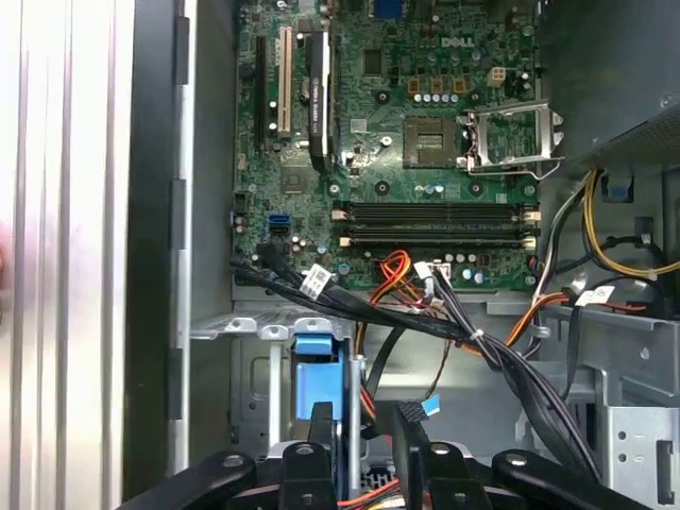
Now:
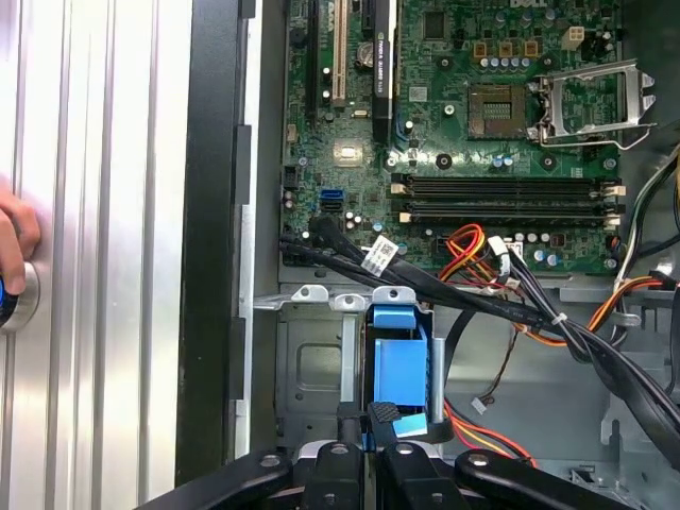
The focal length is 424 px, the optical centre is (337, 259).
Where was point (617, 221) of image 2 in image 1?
[533, 244]
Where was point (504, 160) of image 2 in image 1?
[435, 187]
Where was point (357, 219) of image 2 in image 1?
[302, 242]
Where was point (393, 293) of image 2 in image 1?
[312, 324]
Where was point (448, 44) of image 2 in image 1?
[386, 79]
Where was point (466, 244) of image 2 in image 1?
[396, 268]
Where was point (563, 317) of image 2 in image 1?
[480, 333]
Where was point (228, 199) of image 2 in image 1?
[165, 246]
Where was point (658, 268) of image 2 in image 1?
[573, 283]
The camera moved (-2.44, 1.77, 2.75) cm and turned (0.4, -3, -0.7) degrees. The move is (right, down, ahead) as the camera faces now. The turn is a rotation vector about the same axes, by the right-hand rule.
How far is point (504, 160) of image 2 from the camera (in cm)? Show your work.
Match in image 1: (435, 187)
Lens distortion: small
With the camera's turn undone = (435, 187) rotated by (-0.4, 3, 0.7) degrees = (459, 190)
Disparity in x = 459 - 504 = -45 px
Pixels from centre = 459 - 337 = 122 px
Depth = (focal length * move right - pixels from centre * move ahead) / disparity = (424 * (-2.44) - 122 * 2.75) / (-45) = (-1034.56 - 335.5) / (-45) = -1370.06 / (-45) = 30.4 cm
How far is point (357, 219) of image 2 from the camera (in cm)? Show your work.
Match in image 1: (302, 242)
Lens distortion: small
With the camera's turn undone = (302, 242) rotated by (-0.4, 3, 0.7) degrees = (324, 245)
Disparity in x = 324 - 357 = -33 px
Pixels from centre = 324 - 337 = -13 px
Depth = (focal length * move right - pixels from centre * move ahead) / disparity = (424 * (-2.44) - (-13) * 2.75) / (-33) = (-1034.56 - (-35.75)) / (-33) = -998.81 / (-33) = 30.3 cm
